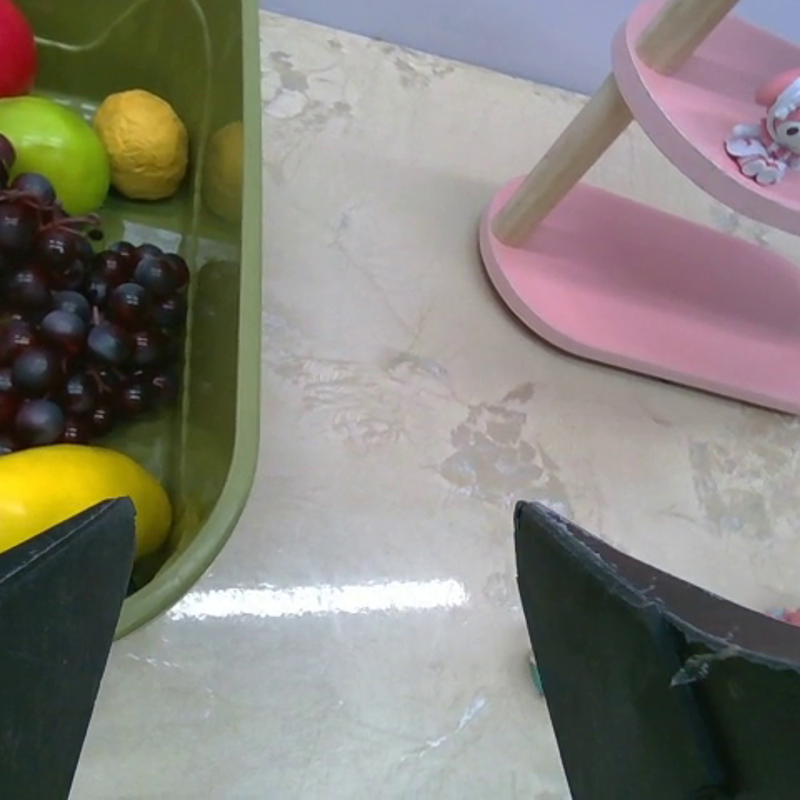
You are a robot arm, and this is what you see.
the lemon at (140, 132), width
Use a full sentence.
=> The real width of the lemon at (140, 132) is roughly 4.9 cm.
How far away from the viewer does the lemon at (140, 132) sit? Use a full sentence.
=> The depth of the lemon at (140, 132) is 37.4 cm.
